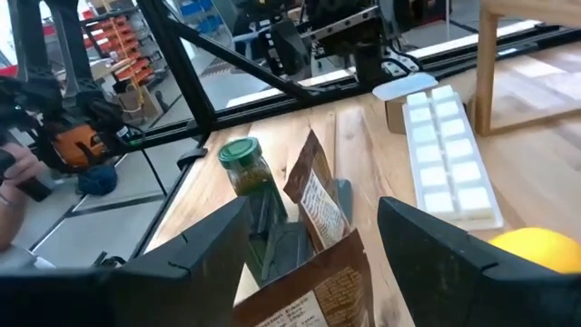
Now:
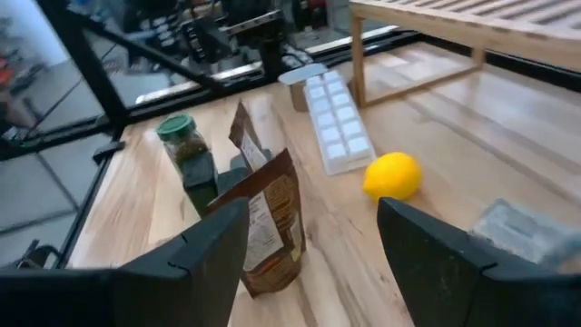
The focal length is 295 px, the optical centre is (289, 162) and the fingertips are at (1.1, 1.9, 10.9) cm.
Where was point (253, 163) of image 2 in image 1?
[316, 220]
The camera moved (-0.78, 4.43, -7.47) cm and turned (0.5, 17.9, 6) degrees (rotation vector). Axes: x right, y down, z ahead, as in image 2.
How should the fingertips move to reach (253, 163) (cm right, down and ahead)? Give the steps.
Same point in image 1: (316, 220)
Lens distortion: small
Without the rotation = (316, 220) rotated by (-0.5, -17.9, -6) degrees = (229, 225)
Shift in y = 225 - 163 = 62 px
Pixels from centre = 225 - 162 = 63 px
Depth = (focal length * move down - pixels from centre * move ahead) / shift = (295 * 4.43 - 63 * (-7.47)) / 62 = (1306.85 - (-470.61)) / 62 = 1777.46 / 62 = 28.7 cm
Right of the camera = (x - centre x) * depth / focal length = (253 - 289) * 28.7 / 295 = -3.5 cm
Down from the camera = (y - centre y) * depth / focal length = (163 - 162) * 28.7 / 295 = 0.1 cm
Offset = (right, down, depth) - fingertips = (-3.5, 0.1, 28.7) - (1.1, 1.9, 10.9) = (-4.6, -1.8, 17.8) cm
Is that point where the fingertips would close? no
